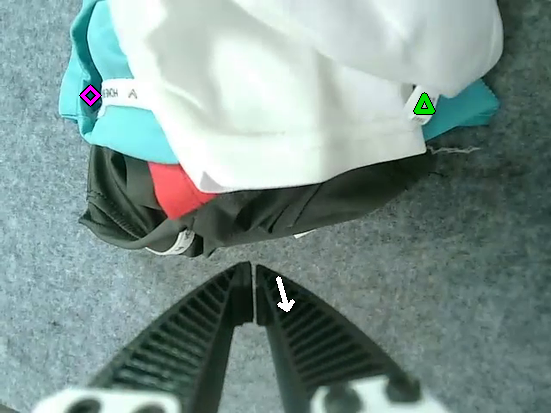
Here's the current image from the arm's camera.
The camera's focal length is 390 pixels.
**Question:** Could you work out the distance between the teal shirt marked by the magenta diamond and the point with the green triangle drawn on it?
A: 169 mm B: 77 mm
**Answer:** A

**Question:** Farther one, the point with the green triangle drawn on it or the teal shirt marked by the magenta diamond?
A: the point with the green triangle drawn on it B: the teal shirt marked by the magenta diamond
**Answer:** B

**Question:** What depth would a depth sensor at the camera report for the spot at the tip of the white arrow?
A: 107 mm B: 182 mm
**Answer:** A

